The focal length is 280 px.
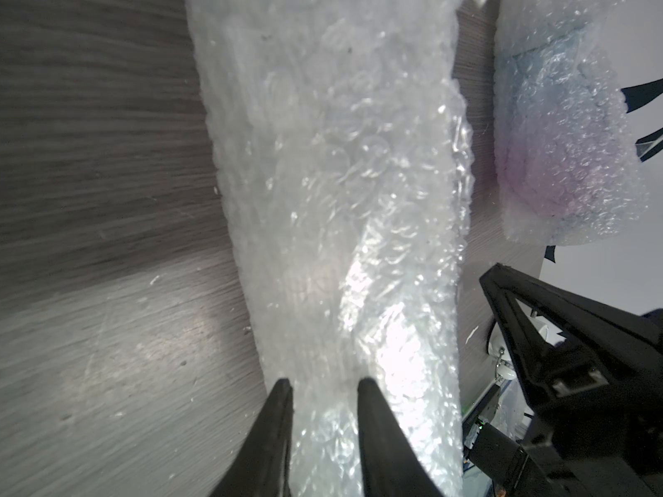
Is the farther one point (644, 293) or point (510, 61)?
point (644, 293)

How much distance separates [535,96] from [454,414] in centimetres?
22.9

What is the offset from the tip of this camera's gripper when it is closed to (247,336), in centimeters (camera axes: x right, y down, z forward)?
(-4.0, -0.4, 4.9)

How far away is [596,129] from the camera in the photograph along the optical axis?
0.730 ft

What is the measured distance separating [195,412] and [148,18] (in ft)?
0.510

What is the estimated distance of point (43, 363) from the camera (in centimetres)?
9.3

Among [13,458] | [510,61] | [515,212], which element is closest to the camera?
[13,458]

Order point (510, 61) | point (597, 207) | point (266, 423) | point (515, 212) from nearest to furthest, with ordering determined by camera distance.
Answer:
point (266, 423) → point (510, 61) → point (597, 207) → point (515, 212)

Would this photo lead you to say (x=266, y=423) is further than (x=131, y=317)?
No

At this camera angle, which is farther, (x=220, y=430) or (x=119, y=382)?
(x=220, y=430)

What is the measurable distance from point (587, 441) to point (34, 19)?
10.00 inches

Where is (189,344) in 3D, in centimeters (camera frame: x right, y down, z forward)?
(-6.5, 4.1, 12.6)

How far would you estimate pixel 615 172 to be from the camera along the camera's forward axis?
0.768 feet

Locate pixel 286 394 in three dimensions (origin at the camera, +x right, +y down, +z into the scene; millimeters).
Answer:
(-14, 42, 86)

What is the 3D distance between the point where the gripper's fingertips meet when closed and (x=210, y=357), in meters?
0.067

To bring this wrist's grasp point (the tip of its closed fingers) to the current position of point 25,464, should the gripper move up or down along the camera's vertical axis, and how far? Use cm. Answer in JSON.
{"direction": "down", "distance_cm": 2.5}

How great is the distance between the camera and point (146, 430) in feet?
0.406

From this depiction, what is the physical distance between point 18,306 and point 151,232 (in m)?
0.043

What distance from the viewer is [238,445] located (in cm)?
16.2

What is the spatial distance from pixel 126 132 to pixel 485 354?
0.506 meters

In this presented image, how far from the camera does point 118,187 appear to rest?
0.094 metres

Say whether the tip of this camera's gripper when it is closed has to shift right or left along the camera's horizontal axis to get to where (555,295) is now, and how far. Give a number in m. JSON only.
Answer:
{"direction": "right", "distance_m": 0.127}

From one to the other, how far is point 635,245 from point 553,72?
48.9 cm

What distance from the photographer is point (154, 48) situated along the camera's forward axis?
8.9cm

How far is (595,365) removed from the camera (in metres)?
0.140

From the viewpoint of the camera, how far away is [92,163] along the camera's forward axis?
0.287 feet

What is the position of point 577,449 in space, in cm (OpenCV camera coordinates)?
(11.3, 8.7, 13.7)
